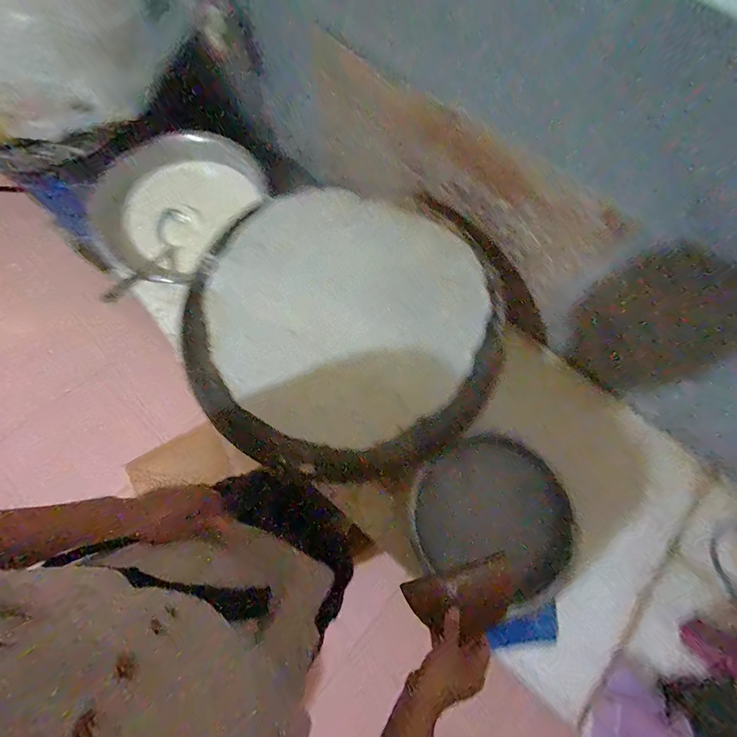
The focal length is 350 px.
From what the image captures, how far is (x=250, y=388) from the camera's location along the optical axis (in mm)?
535

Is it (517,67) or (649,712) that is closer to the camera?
(517,67)

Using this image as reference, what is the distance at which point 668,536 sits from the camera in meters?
0.75

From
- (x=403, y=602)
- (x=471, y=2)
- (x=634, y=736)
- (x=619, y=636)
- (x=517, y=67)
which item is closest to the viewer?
(x=471, y=2)

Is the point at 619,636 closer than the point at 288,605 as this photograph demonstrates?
No

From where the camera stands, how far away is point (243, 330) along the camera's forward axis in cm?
54.6

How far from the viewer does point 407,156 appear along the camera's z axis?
58.1 centimetres

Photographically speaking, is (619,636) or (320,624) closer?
(320,624)

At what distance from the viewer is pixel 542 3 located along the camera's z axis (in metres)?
0.43

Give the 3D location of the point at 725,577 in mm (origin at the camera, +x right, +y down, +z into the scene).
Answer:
(672, 395, 654)

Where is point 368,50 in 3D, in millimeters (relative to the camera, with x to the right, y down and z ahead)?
(0, -407, 443)

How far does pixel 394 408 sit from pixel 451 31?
51.2cm

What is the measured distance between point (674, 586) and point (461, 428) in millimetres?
589

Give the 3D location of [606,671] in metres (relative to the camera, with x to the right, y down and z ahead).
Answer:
(0.459, 0.583, 0.669)

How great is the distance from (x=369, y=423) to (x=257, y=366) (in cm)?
19.7

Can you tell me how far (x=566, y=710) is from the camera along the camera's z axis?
2.161ft

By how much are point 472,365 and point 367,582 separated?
0.71 metres

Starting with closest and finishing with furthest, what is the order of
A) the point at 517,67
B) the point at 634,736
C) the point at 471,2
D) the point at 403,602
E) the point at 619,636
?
the point at 471,2, the point at 517,67, the point at 634,736, the point at 619,636, the point at 403,602

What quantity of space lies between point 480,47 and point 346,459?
2.004 feet

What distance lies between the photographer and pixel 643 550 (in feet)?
2.52

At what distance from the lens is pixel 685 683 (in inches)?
23.23

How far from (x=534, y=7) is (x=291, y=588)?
90.1 cm

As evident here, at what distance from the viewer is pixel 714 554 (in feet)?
2.23
